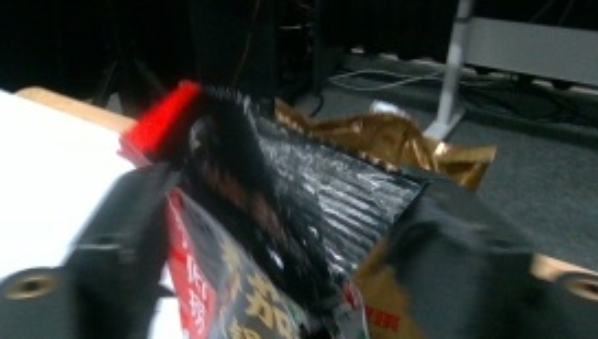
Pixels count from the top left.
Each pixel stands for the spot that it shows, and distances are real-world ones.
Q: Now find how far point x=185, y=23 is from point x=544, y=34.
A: roughly 1.08 meters
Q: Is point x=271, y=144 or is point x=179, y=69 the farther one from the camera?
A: point x=179, y=69
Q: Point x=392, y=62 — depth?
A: roughly 2.21 meters
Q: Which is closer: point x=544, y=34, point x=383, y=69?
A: point x=544, y=34
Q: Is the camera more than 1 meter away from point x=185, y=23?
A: yep
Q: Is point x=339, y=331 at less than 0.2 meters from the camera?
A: yep
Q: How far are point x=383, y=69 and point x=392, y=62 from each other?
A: roughly 0.07 meters
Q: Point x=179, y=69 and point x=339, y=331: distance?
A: roughly 1.68 meters
